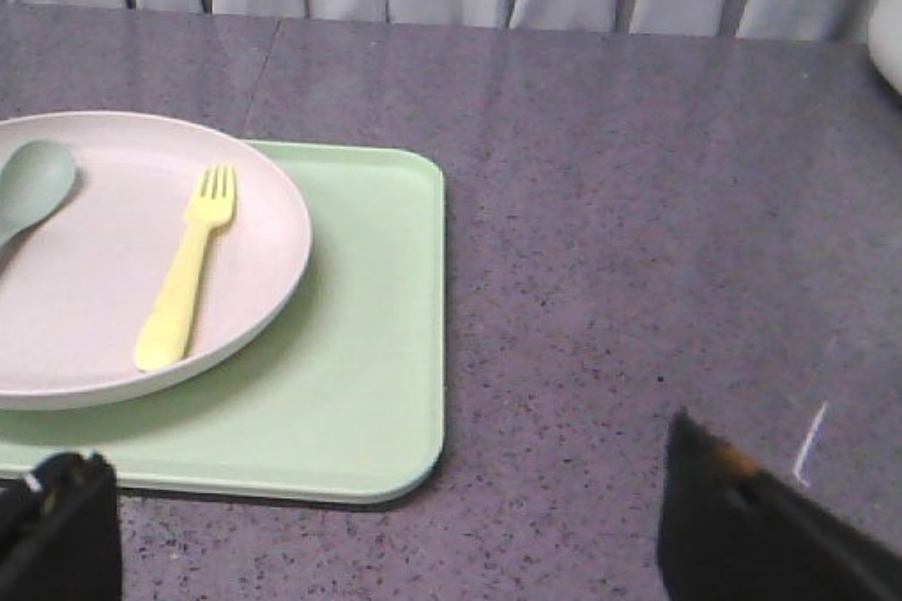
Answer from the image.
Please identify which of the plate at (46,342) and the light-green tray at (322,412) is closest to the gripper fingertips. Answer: Nearer: the light-green tray
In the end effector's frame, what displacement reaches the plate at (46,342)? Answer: The fingertips will meet the plate at (46,342) after a gripper-frame move of 0.156 metres left, 0.106 metres down and 0.276 metres forward.
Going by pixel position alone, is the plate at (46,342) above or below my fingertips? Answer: The plate at (46,342) appears above the fingertips in the image.
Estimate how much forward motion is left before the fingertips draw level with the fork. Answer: Estimated 0.274 metres.
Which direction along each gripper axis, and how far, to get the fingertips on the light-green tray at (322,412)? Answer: Move the gripper 0.024 metres left, 0.122 metres down and 0.238 metres forward.
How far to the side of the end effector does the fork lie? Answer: 0.099 metres left to line up with the fork.
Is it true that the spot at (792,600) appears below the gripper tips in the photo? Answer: Yes.
